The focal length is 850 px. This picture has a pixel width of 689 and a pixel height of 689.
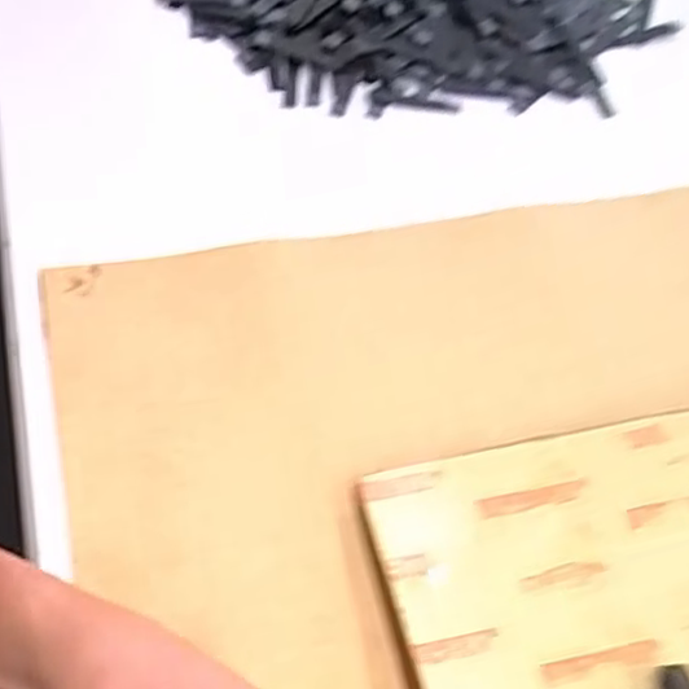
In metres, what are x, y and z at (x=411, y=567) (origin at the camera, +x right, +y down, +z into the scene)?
(0.028, 0.096, 0.375)

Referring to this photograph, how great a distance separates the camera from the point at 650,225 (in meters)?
0.499

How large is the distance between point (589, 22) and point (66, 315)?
401 mm

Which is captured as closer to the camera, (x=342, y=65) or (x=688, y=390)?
(x=688, y=390)

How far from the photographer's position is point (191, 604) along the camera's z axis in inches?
14.36

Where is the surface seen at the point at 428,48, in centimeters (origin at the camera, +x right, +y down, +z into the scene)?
(5.3, -19.0, 54.6)

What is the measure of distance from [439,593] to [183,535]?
114 mm

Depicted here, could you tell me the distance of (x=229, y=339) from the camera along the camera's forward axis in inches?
16.85

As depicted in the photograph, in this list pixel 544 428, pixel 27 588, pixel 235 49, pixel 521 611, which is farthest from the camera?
pixel 235 49

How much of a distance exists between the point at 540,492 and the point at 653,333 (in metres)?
0.114

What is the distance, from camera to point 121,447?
39.4 cm

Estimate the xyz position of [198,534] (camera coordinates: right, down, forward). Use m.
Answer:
(-0.066, 0.085, 0.380)

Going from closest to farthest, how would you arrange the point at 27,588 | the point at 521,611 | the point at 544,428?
the point at 27,588
the point at 521,611
the point at 544,428

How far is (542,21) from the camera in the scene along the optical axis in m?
0.568

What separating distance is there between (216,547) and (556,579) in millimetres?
149

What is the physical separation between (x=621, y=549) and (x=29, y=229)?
420 millimetres

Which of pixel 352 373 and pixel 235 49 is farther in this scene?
pixel 235 49

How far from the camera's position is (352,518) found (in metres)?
0.389

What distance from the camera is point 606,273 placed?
47.5cm

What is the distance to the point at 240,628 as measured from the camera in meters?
0.363

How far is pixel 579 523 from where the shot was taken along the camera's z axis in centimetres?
39.7

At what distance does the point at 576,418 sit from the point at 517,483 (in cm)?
4.8

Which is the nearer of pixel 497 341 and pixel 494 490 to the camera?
pixel 494 490
